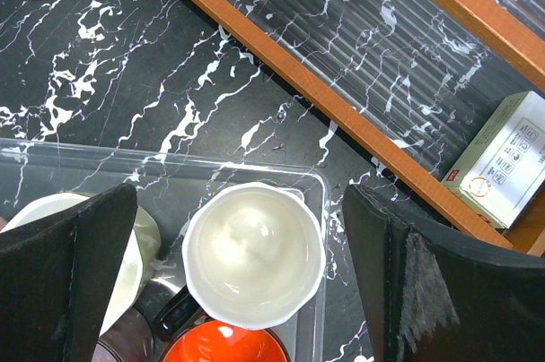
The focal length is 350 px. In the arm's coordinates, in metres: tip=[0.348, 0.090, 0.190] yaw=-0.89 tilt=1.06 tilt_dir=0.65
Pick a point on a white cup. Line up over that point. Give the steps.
White cup: pixel (274, 258)
Spot straight below the gripper: (236, 197)
Offset right in the image ~ 0.025 m
Offset up in the image ~ -0.039 m
Image right, in the arm's axes = (cos(yaw), sin(yaw)) = (cos(-0.89), sin(-0.89)) = (0.629, -0.777)
Image up, in the arm's axes = (-sin(yaw), cos(yaw)) = (0.777, 0.629)
Move = offset right * image right + offset up * image up = 0.025 * (0.629, -0.777) + (-0.039) * (0.777, 0.629) = (-0.015, -0.044) m
Goal = tip + move = (0.348, 0.090) + (-0.015, -0.044) = (0.333, 0.046) m
Distance to move = sqrt((-0.015)**2 + (-0.044)**2) = 0.046 m
Lined up before the move (within 0.02 m)? 0.046 >= 0.02, so no
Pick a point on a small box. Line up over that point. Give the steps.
Small box: pixel (497, 174)
Spot straight below the gripper: (236, 197)
Offset right in the image ~ 0.223 m
Offset up in the image ~ 0.023 m
Image right, in the arm's axes = (cos(yaw), sin(yaw)) = (cos(-0.89), sin(-0.89)) = (0.629, -0.777)
Image up, in the arm's axes = (-sin(yaw), cos(yaw)) = (0.777, 0.629)
Move = offset right * image right + offset up * image up = 0.223 * (0.629, -0.777) + 0.023 * (0.777, 0.629) = (0.158, -0.159) m
Goal = tip + move = (0.348, 0.090) + (0.158, -0.159) = (0.506, -0.069) m
Distance to move = sqrt(0.158**2 + (-0.159)**2) = 0.224 m
Lined up before the move (within 0.02 m)? 0.224 >= 0.02, so no
